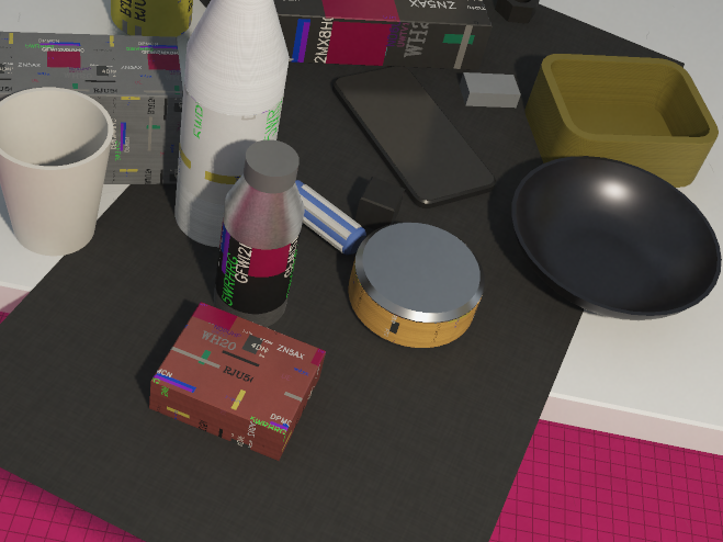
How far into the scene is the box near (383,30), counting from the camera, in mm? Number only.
869
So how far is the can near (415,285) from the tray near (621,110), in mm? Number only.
311
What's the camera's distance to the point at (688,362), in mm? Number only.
743
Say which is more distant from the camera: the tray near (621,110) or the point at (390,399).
tray near (621,110)
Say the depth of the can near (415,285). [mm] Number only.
698
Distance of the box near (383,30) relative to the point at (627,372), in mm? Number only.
331
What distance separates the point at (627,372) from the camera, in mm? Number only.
728
